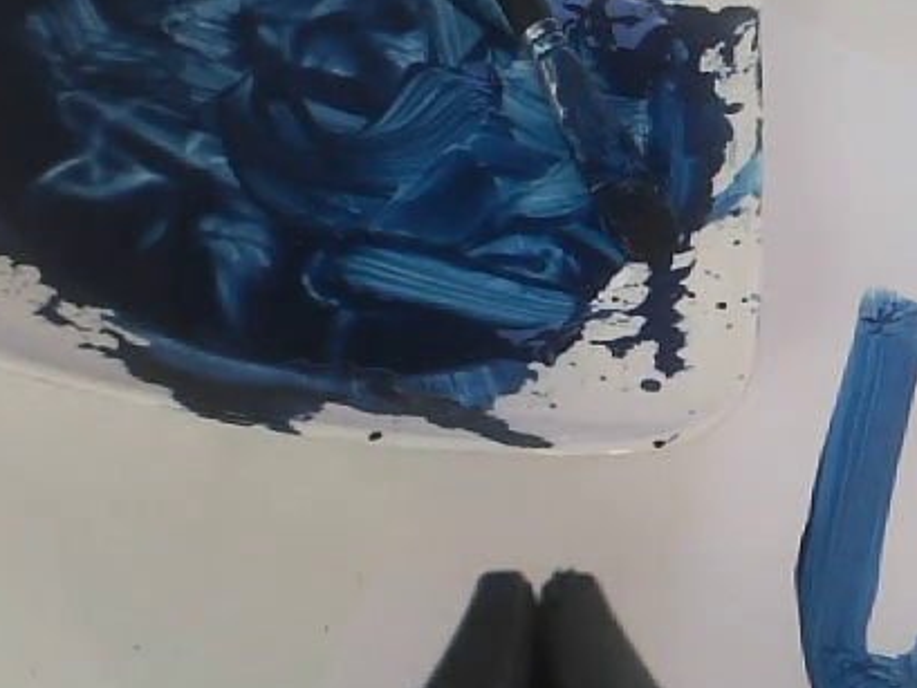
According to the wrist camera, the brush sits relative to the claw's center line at 0.06 m up.
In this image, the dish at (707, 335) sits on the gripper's right.
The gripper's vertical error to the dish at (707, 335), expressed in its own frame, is 0.02 m down.
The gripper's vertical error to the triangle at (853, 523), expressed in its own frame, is 0.07 m down.
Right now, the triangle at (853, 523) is 0.20 m from the gripper tips.
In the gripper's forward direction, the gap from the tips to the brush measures 0.24 m.
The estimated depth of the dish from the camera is 0.29 m.
